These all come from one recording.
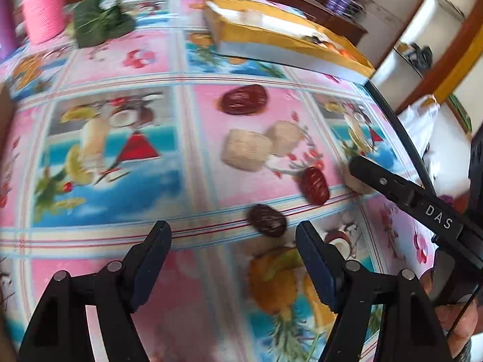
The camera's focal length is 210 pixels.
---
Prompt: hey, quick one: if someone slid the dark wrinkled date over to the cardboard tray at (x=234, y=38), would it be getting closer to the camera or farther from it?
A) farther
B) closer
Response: A

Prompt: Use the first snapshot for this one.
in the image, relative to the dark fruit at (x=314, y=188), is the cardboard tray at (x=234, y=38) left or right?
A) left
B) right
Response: A

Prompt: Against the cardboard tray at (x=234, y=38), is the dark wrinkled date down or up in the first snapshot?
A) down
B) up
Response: A

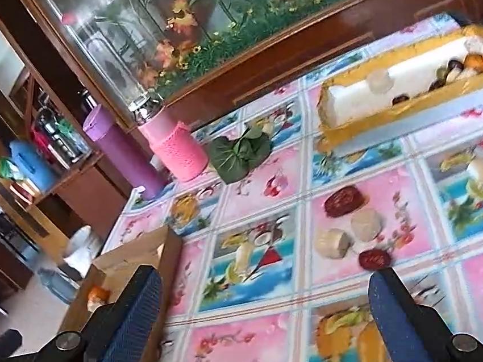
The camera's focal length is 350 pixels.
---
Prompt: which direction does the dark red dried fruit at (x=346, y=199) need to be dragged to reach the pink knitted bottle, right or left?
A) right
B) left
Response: B

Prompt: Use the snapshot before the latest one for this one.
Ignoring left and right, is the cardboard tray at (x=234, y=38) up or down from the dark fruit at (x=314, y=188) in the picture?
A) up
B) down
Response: A

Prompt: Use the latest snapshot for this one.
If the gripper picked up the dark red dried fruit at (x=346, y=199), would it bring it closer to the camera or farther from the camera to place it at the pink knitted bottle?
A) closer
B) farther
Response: B

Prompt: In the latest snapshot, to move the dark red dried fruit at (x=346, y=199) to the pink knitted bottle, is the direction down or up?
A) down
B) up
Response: B

